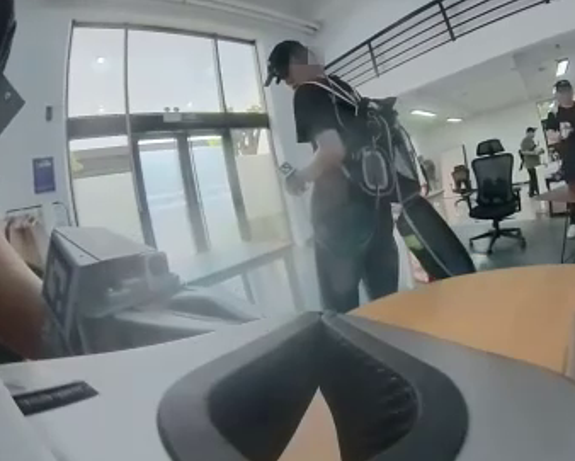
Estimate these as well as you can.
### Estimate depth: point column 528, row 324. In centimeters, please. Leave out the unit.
39.8

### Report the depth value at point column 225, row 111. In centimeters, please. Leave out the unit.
451.6

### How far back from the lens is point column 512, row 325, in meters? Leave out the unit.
0.417

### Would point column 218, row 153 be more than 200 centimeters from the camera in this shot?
yes

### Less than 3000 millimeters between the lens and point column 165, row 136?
no

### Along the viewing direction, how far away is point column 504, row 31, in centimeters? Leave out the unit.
210.0

